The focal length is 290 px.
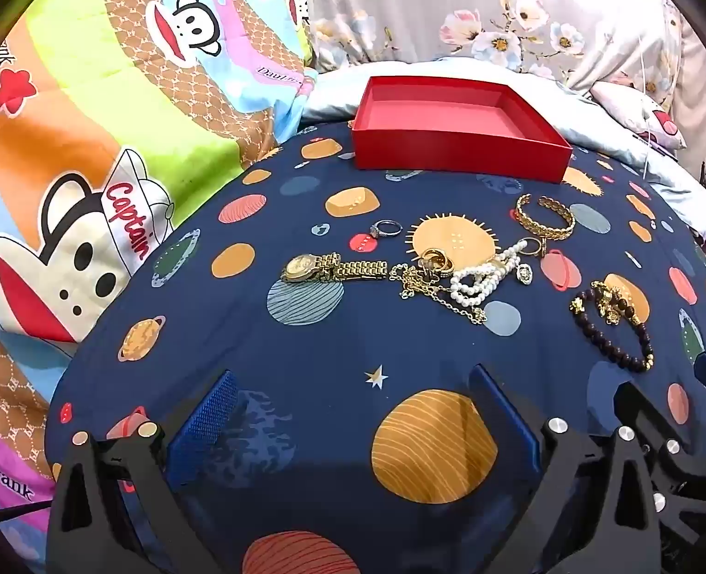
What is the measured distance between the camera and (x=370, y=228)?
0.663 feet

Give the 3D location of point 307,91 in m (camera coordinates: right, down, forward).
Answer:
(-0.096, -0.415, 0.497)

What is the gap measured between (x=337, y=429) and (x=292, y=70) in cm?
73.0

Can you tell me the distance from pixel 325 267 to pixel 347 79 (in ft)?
2.599

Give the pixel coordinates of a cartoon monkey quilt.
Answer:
(97, 169)

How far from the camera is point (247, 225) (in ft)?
0.754

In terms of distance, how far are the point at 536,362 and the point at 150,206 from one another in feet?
1.096

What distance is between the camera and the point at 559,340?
0.415 ft

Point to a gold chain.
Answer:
(425, 287)

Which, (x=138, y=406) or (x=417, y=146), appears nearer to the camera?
(x=138, y=406)

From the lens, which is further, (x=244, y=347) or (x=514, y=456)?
(x=244, y=347)

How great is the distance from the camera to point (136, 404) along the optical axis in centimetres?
11.9

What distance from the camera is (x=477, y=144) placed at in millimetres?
232

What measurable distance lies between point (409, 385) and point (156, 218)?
27.6 cm

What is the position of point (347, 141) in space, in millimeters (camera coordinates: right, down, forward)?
(-7, -200, 357)

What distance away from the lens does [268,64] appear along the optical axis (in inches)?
19.60

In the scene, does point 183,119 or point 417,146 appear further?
point 183,119

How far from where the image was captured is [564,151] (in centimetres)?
21.0

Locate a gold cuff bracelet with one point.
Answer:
[544, 218]

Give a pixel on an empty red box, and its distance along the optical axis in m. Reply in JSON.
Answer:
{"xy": [457, 123], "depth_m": 0.338}

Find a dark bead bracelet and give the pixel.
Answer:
[614,326]

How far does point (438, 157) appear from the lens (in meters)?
0.254

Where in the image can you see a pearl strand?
[485, 273]
